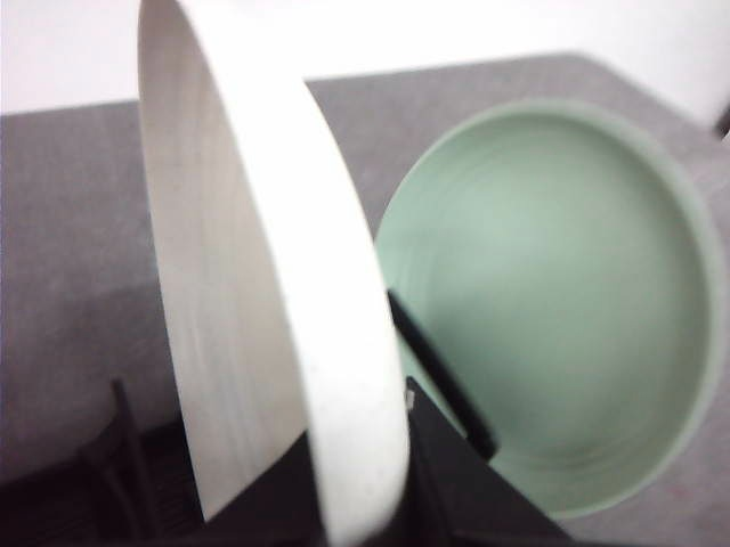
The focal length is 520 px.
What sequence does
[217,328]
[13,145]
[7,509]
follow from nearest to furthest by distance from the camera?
[217,328] → [7,509] → [13,145]

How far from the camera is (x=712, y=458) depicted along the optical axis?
1.151 feet

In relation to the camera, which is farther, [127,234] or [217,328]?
[127,234]

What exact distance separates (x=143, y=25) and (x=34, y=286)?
0.277m

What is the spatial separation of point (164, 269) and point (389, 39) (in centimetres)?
50.2

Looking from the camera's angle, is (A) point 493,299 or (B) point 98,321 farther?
(B) point 98,321

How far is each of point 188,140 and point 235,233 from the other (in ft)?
0.120

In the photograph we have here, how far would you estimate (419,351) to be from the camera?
28.1 centimetres

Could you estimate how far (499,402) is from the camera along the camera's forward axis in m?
0.283

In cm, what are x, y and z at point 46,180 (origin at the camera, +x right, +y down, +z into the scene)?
(-27.1, -7.5, 42.4)

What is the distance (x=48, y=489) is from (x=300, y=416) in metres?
0.170

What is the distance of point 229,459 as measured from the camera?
202mm

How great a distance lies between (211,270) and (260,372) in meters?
0.047

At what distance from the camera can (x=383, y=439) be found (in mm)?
73

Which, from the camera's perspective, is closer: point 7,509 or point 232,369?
point 232,369

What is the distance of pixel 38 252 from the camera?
370 mm

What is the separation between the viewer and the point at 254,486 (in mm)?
80

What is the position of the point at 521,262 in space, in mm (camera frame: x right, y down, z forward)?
(76, -6, 279)

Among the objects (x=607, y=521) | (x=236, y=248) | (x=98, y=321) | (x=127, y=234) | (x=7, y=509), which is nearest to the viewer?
(x=236, y=248)

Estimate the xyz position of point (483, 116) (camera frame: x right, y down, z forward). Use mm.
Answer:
(55, -83, 276)

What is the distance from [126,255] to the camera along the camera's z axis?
382 millimetres

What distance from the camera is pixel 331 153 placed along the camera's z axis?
0.073 m

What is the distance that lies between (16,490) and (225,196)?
19.3 centimetres
